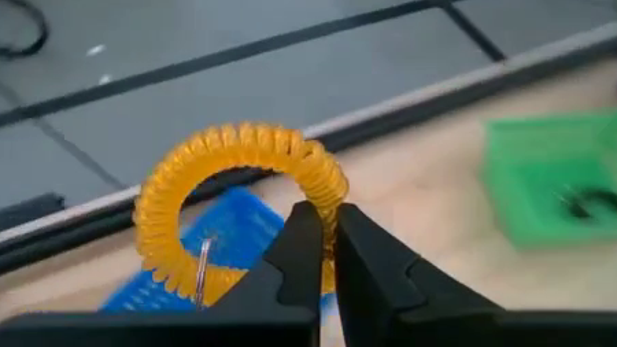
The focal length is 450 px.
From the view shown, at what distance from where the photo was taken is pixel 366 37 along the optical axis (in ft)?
6.024

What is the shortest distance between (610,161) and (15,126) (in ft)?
5.409

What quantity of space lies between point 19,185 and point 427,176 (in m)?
1.348

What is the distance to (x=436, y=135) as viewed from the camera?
471 millimetres

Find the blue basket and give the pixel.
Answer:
(218, 258)

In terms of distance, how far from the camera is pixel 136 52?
1691 mm

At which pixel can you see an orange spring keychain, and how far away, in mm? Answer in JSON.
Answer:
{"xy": [240, 203], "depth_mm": 351}

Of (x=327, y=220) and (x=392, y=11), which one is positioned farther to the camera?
(x=392, y=11)

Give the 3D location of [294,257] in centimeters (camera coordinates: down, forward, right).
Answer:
(1.4, 7.6, -0.3)

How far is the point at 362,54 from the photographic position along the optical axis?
177.7 cm

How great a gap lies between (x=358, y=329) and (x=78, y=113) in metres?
1.664

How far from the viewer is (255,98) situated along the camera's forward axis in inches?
63.49

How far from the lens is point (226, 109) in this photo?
61.94 inches

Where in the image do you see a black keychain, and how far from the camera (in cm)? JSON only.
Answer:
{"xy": [591, 198], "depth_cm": 43.9}

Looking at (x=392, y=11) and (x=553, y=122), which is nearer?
(x=553, y=122)

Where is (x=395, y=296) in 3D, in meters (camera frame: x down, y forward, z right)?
(0.017, 0.064, 0.012)

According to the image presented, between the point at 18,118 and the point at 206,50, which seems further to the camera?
the point at 206,50

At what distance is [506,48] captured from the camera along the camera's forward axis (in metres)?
1.856

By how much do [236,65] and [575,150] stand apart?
4.631 feet

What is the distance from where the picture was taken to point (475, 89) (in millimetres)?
497
